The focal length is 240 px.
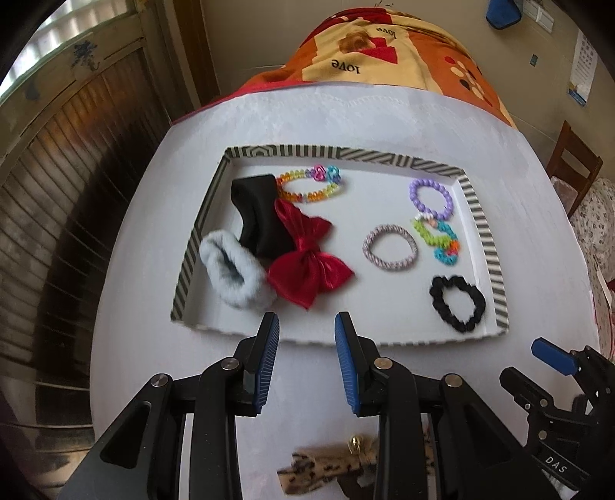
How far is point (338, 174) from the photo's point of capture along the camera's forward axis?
0.276 metres

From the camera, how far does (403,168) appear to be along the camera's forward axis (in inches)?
11.27

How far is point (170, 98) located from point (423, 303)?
0.694m

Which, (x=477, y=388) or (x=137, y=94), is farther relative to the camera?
(x=137, y=94)

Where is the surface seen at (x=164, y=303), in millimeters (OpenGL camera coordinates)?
(-155, -50, -220)

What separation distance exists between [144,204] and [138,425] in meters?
0.323

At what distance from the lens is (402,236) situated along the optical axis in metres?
0.256

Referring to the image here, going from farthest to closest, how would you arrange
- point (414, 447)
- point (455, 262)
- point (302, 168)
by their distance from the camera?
point (302, 168)
point (455, 262)
point (414, 447)

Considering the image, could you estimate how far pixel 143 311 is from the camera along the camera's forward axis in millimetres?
214

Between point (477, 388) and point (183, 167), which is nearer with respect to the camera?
point (477, 388)

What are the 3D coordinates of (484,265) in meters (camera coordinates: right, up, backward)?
(0.208, -0.009, -0.221)

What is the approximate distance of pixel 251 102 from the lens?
12.29 inches

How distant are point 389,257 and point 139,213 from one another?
1.098ft

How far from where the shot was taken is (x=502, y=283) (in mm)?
189

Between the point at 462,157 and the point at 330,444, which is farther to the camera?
the point at 462,157

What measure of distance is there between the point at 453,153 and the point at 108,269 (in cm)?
54.2

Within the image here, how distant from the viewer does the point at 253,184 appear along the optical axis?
23.9cm

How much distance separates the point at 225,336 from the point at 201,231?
112 millimetres

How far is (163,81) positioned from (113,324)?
55.5 centimetres

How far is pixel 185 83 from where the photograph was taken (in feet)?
1.493

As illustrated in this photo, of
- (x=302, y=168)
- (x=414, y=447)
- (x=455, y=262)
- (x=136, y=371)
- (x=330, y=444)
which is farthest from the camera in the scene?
(x=302, y=168)

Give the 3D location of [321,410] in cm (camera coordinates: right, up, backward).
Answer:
(1.2, -13.5, -17.9)

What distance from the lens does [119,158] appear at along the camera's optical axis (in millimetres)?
326
